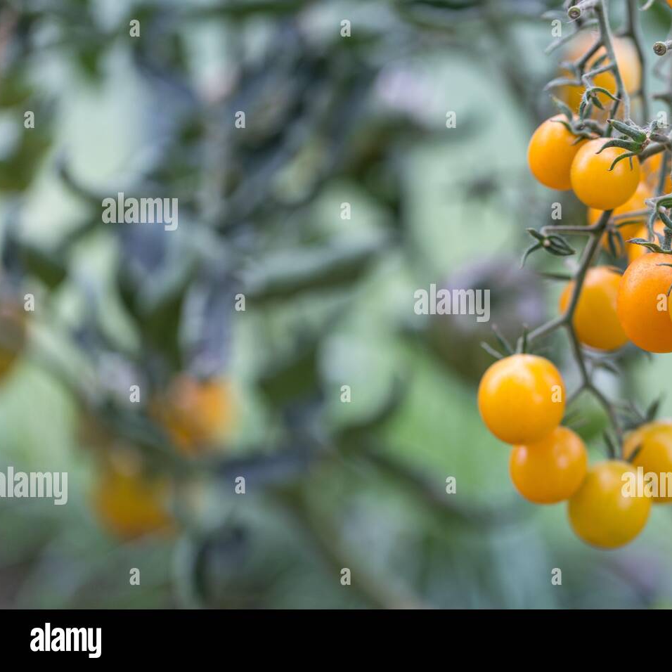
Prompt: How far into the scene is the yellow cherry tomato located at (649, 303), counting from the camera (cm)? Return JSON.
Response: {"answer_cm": 32.1}

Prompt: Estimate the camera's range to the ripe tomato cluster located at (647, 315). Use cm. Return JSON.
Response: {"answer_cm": 32.1}

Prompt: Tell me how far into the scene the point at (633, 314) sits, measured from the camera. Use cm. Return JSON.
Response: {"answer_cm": 32.2}

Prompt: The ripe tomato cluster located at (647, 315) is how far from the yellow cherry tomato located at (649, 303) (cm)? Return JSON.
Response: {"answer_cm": 0.3}

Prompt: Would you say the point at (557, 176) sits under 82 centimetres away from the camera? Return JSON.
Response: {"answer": true}

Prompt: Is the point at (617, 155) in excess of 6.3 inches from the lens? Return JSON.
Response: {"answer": true}

